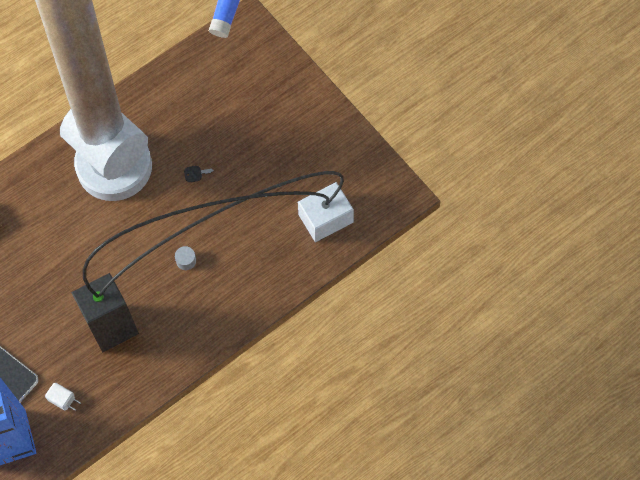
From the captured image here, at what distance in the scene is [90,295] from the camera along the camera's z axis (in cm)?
198.3

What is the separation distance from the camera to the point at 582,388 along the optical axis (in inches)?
117.27

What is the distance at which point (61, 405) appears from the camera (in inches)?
80.35

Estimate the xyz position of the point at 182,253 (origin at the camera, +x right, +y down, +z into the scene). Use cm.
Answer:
(-21.8, 2.1, 213.6)

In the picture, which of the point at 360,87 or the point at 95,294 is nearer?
the point at 95,294

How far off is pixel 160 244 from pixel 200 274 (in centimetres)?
20.4

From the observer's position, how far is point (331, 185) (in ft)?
7.032

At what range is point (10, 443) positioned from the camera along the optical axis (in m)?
1.952

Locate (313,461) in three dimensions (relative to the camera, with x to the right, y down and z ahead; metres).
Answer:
(-0.014, 0.480, 2.922)

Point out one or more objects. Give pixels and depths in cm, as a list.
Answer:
- key [195,173]: 221.2 cm

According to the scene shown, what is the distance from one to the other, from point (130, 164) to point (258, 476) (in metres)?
1.014

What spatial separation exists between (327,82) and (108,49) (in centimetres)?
119.7

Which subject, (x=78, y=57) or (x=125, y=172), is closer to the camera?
(x=78, y=57)

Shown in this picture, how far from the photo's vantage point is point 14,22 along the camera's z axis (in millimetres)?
3363

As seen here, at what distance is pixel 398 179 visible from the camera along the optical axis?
86.87 inches

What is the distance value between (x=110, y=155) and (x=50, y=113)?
1260mm

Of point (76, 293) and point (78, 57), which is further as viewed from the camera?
point (76, 293)

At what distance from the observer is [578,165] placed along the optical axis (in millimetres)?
3191
